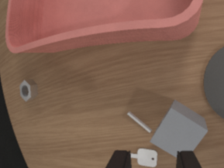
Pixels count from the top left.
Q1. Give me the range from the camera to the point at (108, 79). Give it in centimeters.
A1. 22.8

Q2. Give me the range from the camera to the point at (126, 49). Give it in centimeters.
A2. 21.4

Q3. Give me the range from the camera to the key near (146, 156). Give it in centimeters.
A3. 21.4

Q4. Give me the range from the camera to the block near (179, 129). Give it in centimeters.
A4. 15.3

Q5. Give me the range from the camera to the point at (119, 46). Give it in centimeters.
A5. 21.7

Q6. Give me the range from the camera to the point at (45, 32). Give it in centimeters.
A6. 26.5

